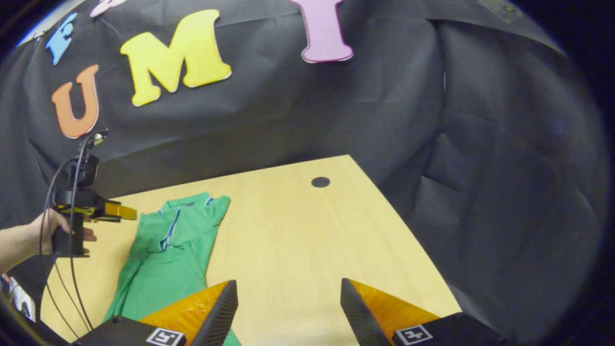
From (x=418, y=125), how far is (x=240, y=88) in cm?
61.2

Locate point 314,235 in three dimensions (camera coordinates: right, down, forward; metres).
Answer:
(0.017, 0.147, 0.433)

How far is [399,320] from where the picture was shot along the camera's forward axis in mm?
77

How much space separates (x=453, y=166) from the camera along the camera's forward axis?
66.8 cm

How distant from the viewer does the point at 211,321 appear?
2.99 inches

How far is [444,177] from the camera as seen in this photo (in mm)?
716

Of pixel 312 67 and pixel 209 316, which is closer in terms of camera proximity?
pixel 209 316

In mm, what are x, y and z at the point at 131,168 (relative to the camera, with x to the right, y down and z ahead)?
(-627, -36, 592)

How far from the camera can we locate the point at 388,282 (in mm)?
313

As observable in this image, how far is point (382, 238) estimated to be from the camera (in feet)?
1.342

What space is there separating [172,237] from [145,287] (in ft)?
0.529

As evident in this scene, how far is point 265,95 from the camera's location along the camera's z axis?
59.1cm

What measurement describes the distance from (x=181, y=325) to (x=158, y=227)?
51.4 cm

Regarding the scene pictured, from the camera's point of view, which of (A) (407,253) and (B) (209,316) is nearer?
(B) (209,316)

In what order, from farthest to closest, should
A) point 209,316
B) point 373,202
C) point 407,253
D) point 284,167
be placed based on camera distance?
1. point 284,167
2. point 373,202
3. point 407,253
4. point 209,316

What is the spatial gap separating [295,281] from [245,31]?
71.4cm

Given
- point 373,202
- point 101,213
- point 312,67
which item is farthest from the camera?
point 312,67

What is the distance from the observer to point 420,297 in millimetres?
267

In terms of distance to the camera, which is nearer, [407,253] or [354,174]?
[407,253]

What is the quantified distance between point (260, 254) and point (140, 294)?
0.287 meters

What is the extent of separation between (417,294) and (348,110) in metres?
0.590

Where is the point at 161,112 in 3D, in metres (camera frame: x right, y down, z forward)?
(-0.444, -0.228, 0.538)

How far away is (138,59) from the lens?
0.429m
